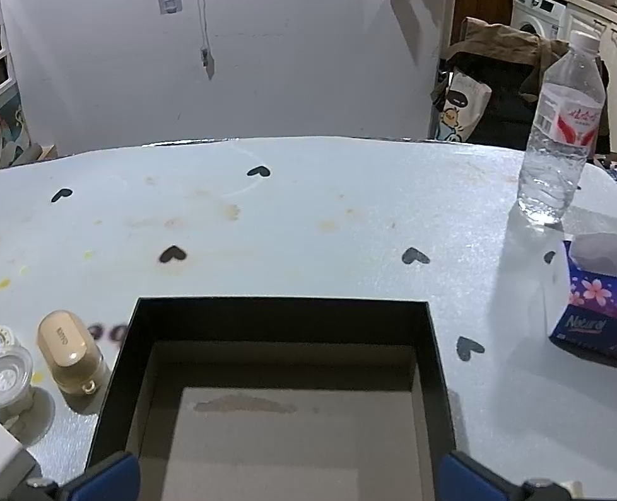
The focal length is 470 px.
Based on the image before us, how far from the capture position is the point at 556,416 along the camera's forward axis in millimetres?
307

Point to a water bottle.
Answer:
[562, 130]

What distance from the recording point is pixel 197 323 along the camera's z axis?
1.066ft

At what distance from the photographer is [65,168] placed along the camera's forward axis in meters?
0.607

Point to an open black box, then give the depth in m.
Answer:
(278, 426), 0.302 m

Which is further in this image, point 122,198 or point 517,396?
point 122,198

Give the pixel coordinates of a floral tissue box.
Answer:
(616,316)

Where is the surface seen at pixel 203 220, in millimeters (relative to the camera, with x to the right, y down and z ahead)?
(-111, -34, 493)

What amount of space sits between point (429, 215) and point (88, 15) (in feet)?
3.396

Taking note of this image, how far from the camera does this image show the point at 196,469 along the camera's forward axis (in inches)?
10.83

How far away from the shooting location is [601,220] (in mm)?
522

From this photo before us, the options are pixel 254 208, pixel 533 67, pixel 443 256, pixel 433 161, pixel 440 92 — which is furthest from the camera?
pixel 440 92

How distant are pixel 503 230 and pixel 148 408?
40.0cm

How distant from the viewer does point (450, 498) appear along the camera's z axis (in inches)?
4.22

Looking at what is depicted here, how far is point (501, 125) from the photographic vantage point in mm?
1111

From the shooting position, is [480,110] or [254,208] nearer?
[254,208]

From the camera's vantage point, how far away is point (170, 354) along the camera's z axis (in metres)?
0.339

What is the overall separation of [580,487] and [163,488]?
0.944ft

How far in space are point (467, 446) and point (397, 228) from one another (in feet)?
0.816

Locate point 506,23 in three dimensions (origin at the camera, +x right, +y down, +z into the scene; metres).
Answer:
(1.331, -1.617, 2.756)
